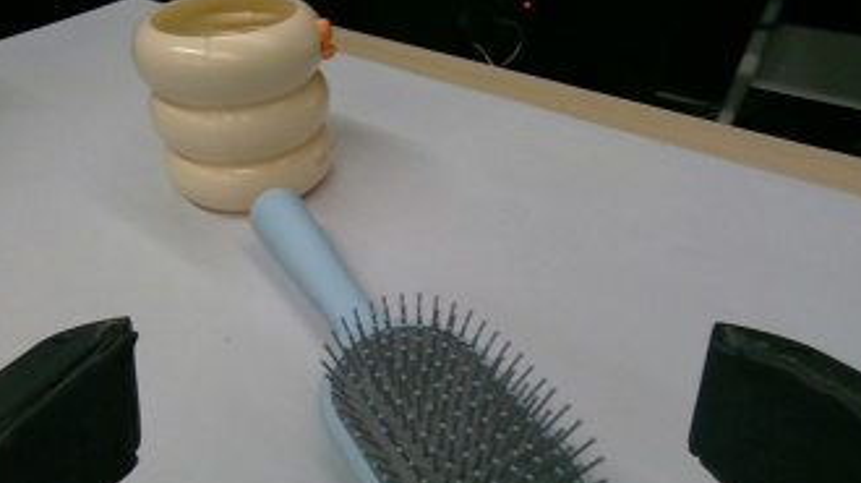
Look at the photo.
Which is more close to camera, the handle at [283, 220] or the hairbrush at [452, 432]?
hairbrush

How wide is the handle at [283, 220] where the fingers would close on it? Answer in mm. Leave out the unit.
23

